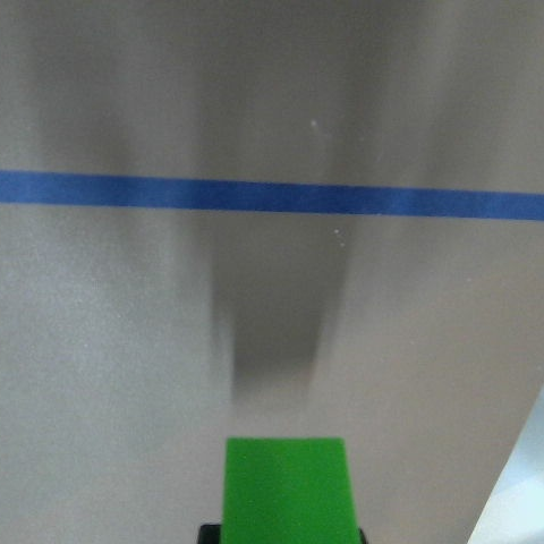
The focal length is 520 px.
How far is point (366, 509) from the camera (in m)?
0.256
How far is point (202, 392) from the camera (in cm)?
20.5
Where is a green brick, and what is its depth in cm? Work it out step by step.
Position in the image: (283, 486)
Edge pixels: (223, 490), (351, 490)
Size in pixels = 351 - 223 = 128 px
Real size ≈ 3.1 cm
Depth = focal length · real size / size in pixels = 520 · 3.1 / 128 = 12.6 cm
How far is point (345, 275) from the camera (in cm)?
18.9
